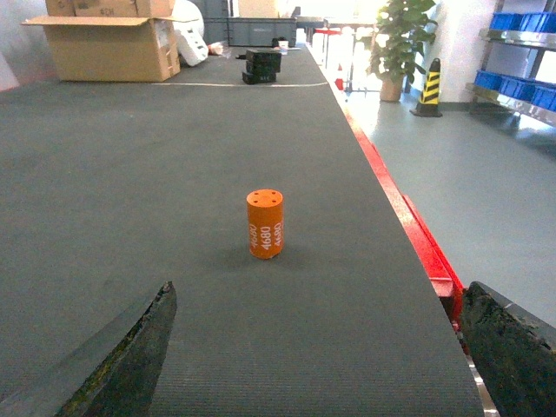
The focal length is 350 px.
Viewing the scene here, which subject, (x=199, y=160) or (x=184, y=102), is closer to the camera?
(x=199, y=160)

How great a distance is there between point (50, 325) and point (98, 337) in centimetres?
34.3

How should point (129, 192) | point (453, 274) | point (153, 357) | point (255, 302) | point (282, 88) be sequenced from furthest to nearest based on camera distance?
point (282, 88), point (129, 192), point (453, 274), point (255, 302), point (153, 357)

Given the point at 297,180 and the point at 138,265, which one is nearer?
the point at 138,265

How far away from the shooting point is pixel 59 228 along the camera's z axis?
0.504 meters

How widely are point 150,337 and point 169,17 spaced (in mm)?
1696

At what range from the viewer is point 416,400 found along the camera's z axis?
29.3 cm

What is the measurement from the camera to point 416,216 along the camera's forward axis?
54.9cm

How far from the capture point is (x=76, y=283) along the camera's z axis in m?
0.404

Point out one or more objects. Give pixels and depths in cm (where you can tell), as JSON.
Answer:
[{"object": "orange cap", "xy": [265, 224], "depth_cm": 41.6}, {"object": "steel shelf", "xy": [516, 39]}]

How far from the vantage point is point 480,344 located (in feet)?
0.281

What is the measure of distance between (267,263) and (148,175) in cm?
36.6

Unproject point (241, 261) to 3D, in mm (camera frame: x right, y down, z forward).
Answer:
(-52, 56, 440)

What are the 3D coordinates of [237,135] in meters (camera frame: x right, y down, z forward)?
(-0.116, -0.209, 0.886)

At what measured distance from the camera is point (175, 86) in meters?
1.422

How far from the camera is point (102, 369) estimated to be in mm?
67

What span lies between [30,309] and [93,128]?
687 millimetres

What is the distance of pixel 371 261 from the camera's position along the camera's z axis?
17.51 inches
